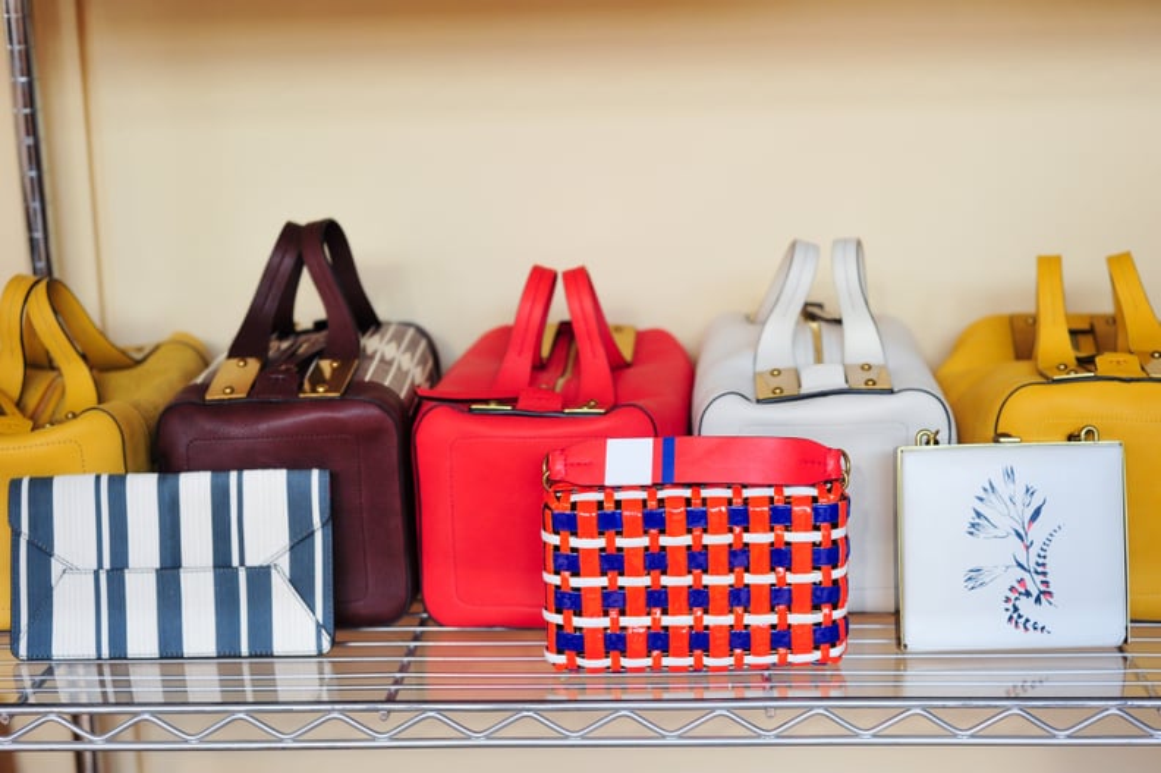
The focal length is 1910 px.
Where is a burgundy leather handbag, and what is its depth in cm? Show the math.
Pixel: (318, 414)
Endpoints: (283, 229), (383, 622)
Apparent size = √((383 - 283)² + (622 - 229)²) = 406 px
Physical size ≈ 32.9 cm
Distance = focal length · physical size / apparent size = 1910 · 32.9 / 406 = 154.8 cm
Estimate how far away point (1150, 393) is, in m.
1.490
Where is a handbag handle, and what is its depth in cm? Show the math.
Pixel: (697, 462)
Endpoints: (544, 462), (846, 462)
Apparent size = 846 - 544 = 302 px
Physical size ≈ 22.7 cm
Distance = focal length · physical size / apparent size = 1910 · 22.7 / 302 = 143.6 cm
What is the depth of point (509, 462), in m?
1.525
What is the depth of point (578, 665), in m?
1.466
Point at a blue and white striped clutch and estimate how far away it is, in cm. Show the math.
Pixel: (170, 563)
Endpoints: (12, 566), (329, 561)
Apparent size = √((329 - 12)² + (566 - 561)²) = 317 px
Physical size ≈ 25.0 cm
Distance = focal length · physical size / apparent size = 1910 · 25.0 / 317 = 150.6 cm
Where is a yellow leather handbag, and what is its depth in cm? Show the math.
Pixel: (1073, 393)
Endpoints: (1038, 258), (1158, 616)
Apparent size = √((1158 - 1038)² + (616 - 258)²) = 378 px
Physical size ≈ 30.1 cm
Distance = focal length · physical size / apparent size = 1910 · 30.1 / 378 = 152.1 cm
